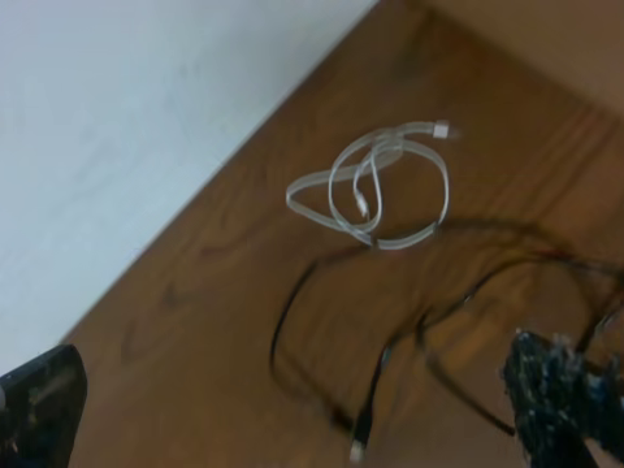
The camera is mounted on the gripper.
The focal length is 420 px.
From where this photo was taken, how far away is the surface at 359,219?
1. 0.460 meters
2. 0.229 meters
1
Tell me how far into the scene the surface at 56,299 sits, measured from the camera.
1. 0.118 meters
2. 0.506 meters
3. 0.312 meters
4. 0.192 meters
2
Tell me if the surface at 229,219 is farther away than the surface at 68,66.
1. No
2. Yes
2
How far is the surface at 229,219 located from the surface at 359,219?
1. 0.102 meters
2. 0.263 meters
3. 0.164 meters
3
